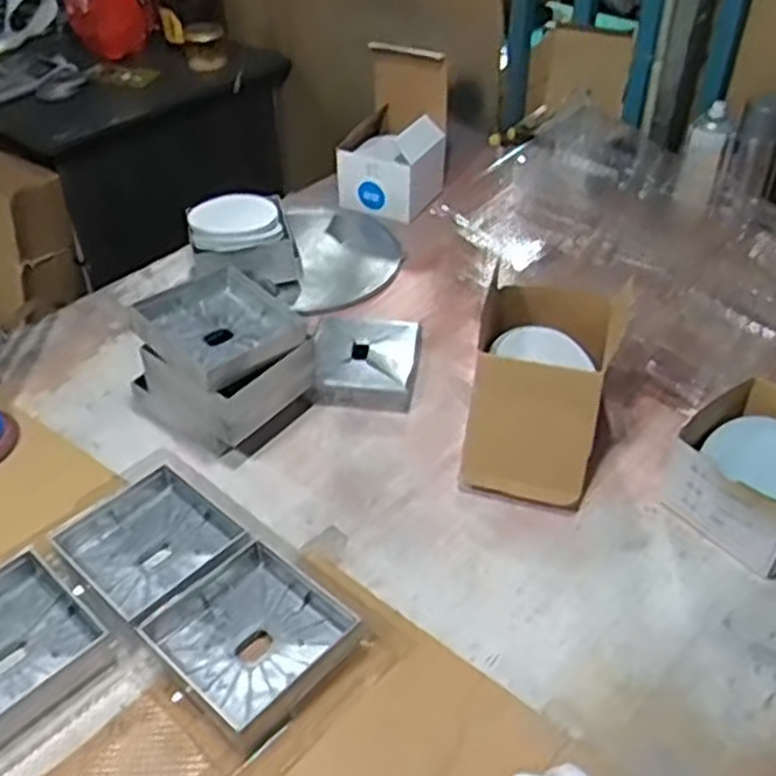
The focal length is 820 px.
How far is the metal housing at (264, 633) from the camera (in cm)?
69.5
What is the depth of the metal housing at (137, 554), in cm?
78.1
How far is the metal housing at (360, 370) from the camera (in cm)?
99.9
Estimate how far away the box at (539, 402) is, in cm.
88.4
